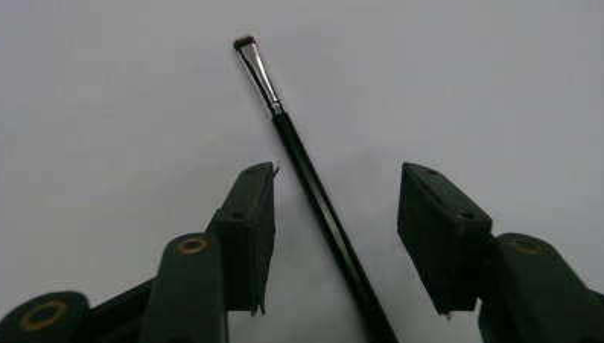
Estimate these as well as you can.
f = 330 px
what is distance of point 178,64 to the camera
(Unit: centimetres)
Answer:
15.2
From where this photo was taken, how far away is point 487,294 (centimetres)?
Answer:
6.8
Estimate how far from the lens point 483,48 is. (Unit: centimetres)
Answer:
15.3
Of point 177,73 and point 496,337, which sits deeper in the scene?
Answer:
point 177,73
